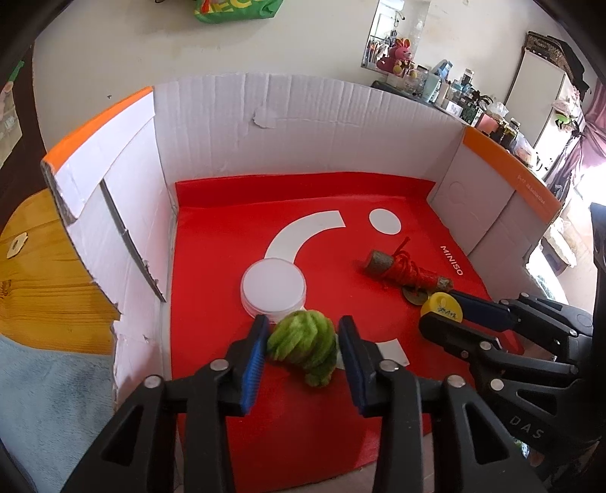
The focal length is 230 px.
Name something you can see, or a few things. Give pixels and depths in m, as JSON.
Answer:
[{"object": "coin", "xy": [413, 294], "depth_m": 0.155}, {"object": "yellow cap", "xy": [441, 305], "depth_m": 0.131}, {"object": "fuzzy green ball", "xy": [303, 349], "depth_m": 0.101}, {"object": "round white lid", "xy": [274, 286], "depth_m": 0.133}, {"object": "red mat", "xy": [227, 235], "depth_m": 0.164}]

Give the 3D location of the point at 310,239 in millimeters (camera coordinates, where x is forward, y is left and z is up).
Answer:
(174, -6, 17)

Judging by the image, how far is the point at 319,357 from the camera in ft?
0.336

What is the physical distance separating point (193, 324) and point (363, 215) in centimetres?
16.1

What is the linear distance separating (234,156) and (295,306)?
0.115 metres

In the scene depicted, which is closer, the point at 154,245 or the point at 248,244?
the point at 154,245

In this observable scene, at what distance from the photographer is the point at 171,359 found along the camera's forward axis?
0.106 meters

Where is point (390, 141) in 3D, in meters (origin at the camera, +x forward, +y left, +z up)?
(0.173, -0.076, 0.105)

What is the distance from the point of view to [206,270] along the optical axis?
0.144 metres

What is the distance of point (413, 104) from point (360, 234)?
12.6 cm

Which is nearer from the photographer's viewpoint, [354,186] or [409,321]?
[409,321]

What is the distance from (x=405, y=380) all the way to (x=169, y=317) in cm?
12.9

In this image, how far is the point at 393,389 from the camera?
2.48 inches

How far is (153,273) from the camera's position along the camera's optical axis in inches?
4.43

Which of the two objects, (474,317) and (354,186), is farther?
(354,186)

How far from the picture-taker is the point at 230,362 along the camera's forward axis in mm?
79

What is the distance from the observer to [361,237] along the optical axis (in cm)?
18.4

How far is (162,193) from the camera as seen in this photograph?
13.9 centimetres
